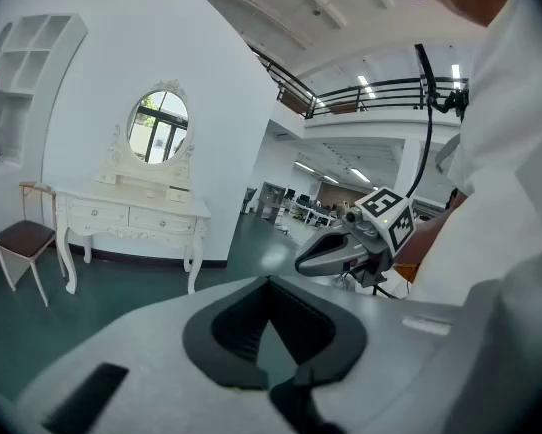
Operator: What's the camera depth reading for the spot at pixel (295, 182)?
Options: 5.89 metres | 17.27 metres | 10.08 metres
Robot: 5.89 metres
Operator: What's the camera depth reading for the spot at pixel (308, 104)?
Options: 1.60 metres | 7.29 metres | 3.42 metres
Robot: 3.42 metres
Operator: What's the camera depth reading for the spot at pixel (250, 271)?
Options: 0.51 metres | 1.93 metres | 0.99 metres
Robot: 1.93 metres
